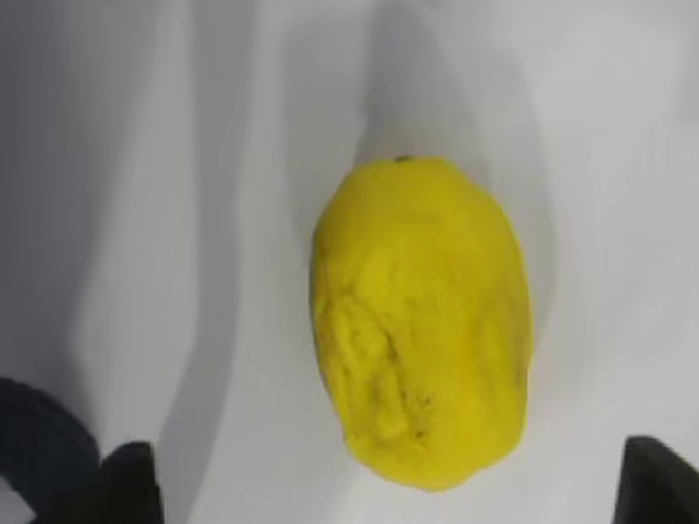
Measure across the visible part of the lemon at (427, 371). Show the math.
True span: about 7.2 cm
Endpoints: (404, 160), (441, 491)
Span in the image = sqrt((441 - 404)^2 + (491 - 160)^2) = 333 px
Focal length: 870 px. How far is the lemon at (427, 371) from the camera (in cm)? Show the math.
Depth = focal length * true span / span in the image = 870 * 7.2 / 333 = 18.8 cm
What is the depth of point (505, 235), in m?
0.193
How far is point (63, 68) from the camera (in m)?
0.213
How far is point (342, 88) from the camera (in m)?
0.209
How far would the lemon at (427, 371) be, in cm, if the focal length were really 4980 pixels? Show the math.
Depth = focal length * true span / span in the image = 4980 * 7.2 / 333 = 107.7 cm
